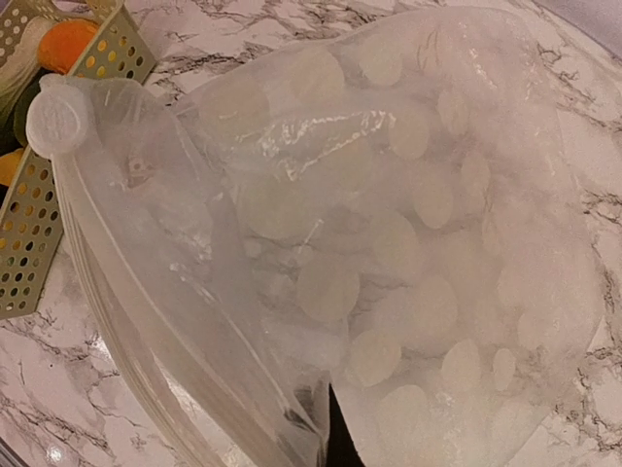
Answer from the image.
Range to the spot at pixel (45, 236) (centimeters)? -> It's about 22.5 centimeters away.
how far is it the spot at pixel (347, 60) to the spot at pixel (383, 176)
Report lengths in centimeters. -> They're about 10.0 centimeters apart.
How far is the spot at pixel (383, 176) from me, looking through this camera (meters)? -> Its depth is about 0.234 meters.
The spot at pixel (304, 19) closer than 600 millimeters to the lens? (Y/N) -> Y
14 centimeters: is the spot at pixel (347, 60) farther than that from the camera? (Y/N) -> Y
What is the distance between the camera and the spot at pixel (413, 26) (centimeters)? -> Around 24.7 centimeters.
